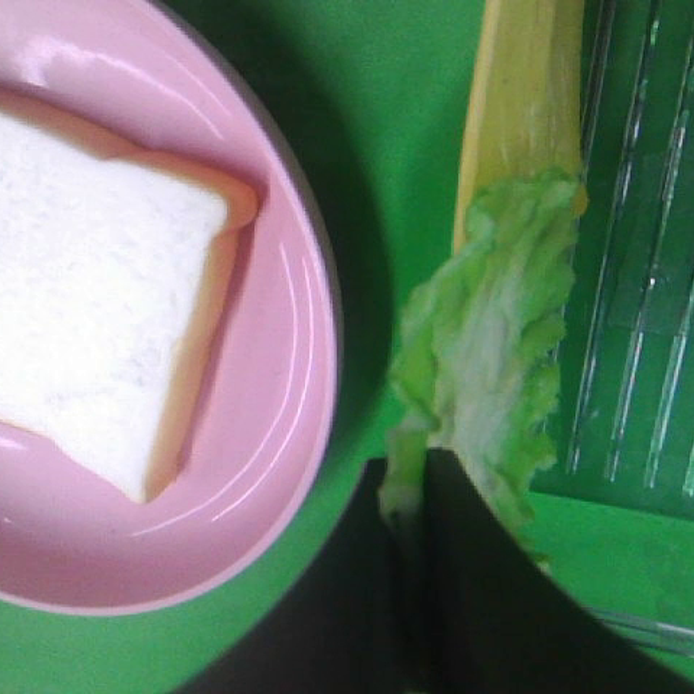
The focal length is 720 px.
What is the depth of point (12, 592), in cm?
25.0
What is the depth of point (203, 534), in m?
0.244
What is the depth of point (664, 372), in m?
0.208
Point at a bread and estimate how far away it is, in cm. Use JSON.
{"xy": [86, 246], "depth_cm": 21.2}
